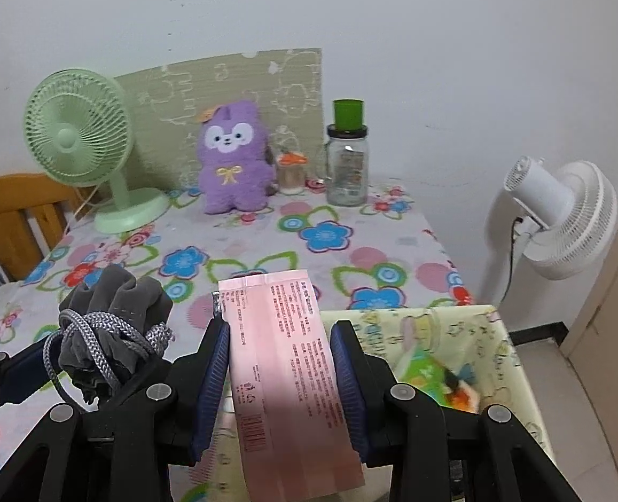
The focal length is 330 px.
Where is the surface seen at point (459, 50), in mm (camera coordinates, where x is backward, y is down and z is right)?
(-550, -418, 329)

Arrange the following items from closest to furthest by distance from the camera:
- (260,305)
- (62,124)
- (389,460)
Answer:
(389,460), (260,305), (62,124)

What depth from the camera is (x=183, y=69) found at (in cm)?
55.9

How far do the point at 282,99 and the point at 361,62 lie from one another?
0.586 feet

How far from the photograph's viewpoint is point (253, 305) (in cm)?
12.8

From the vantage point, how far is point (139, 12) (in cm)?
47.2

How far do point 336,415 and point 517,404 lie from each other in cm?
15.3

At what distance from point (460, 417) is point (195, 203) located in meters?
0.633

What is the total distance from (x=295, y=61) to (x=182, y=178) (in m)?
0.355

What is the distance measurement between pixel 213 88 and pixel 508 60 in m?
0.660

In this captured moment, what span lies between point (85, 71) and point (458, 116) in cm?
72.3

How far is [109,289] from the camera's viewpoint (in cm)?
12.4

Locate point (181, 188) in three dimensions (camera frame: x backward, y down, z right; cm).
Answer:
(-70.4, -14.3, -28.9)

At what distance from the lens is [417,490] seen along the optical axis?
49 millimetres

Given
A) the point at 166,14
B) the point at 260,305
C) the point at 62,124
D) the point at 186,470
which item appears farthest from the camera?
the point at 166,14

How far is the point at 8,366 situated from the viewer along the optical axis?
83 mm

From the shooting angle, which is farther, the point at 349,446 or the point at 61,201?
the point at 61,201

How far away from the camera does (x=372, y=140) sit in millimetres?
665

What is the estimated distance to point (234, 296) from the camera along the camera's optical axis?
0.431 ft

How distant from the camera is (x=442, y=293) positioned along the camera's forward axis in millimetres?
390

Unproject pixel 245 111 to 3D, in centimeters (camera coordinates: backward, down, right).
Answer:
(-58.7, -27.0, -11.9)

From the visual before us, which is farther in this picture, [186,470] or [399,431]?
[186,470]

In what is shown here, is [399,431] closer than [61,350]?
Yes
